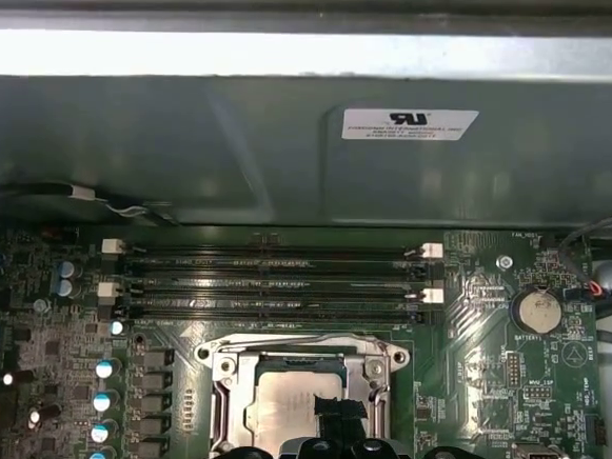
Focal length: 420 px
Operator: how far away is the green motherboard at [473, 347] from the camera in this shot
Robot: Its depth is about 20.2 centimeters.
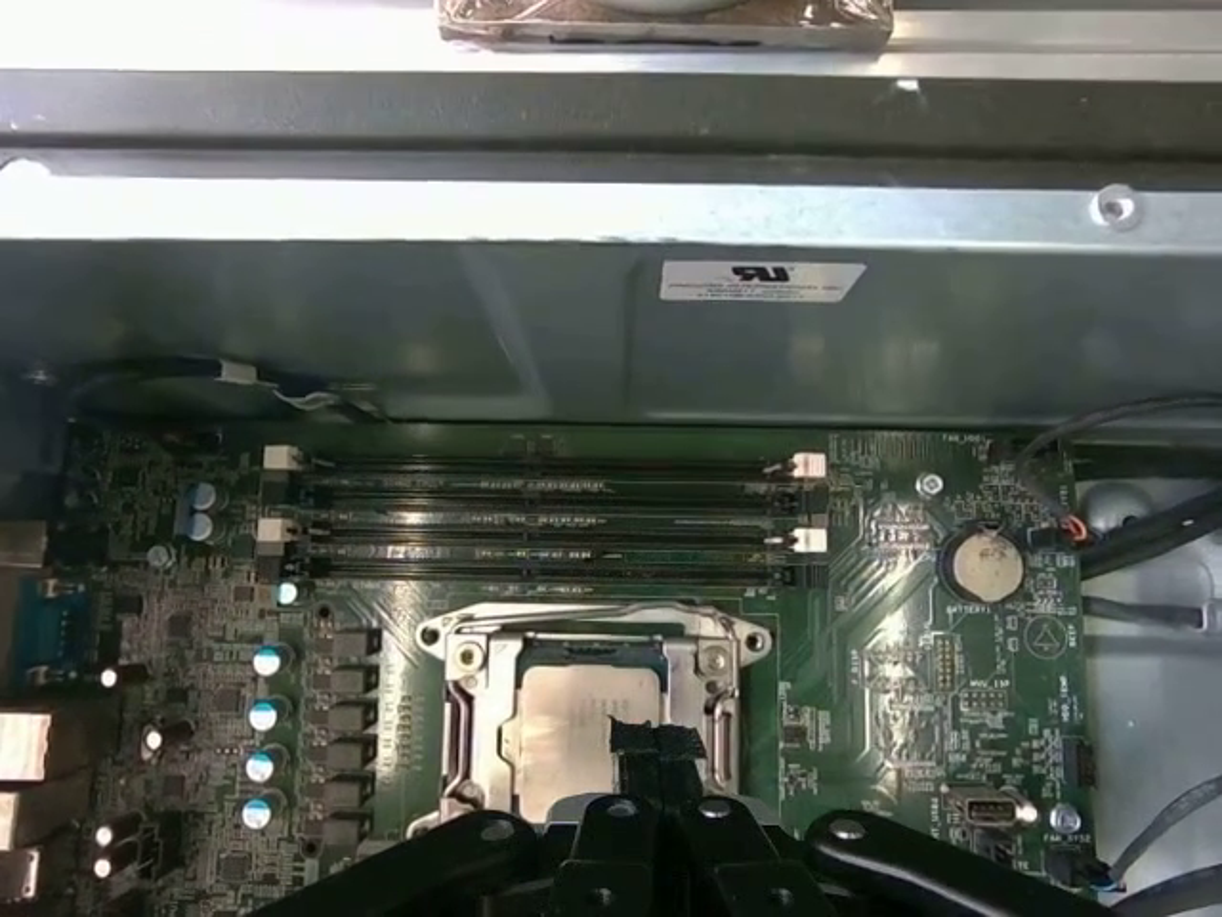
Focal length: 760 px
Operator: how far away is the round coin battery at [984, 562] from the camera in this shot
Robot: Its depth is about 21.7 centimeters.
